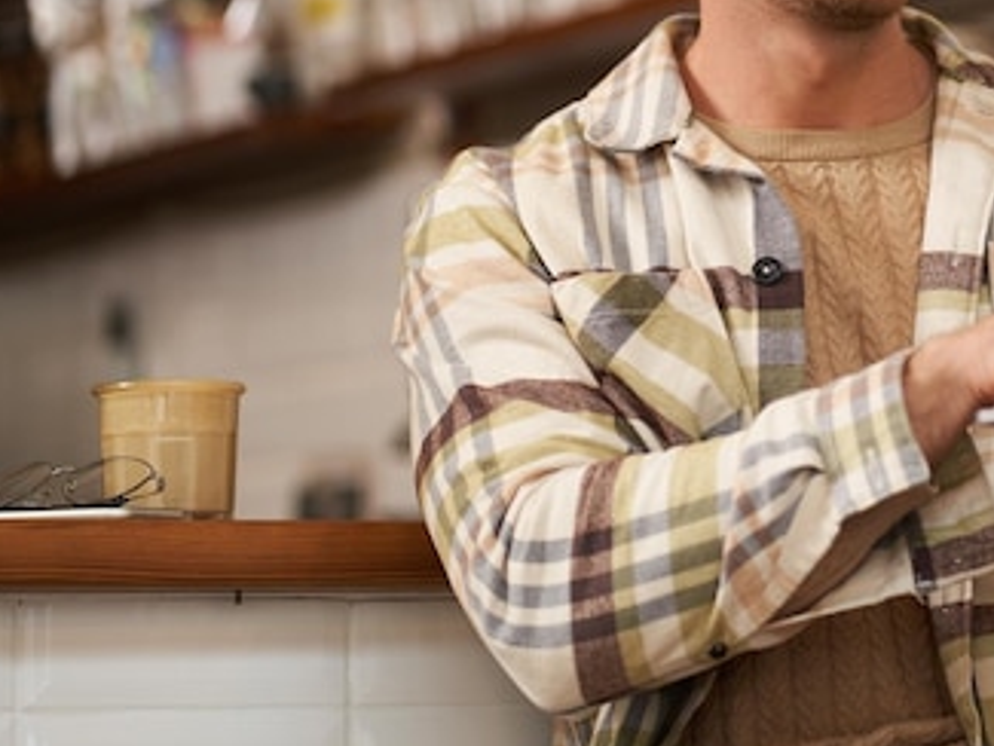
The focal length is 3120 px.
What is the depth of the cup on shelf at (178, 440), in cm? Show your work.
Edges: (100, 448), (237, 448)
Physical size ≈ 9.9 cm
Size in pixels = 237 - 100 = 137 px
Depth = focal length * physical size / size in pixels = 3120 * 9.9 / 137 = 225.5 cm
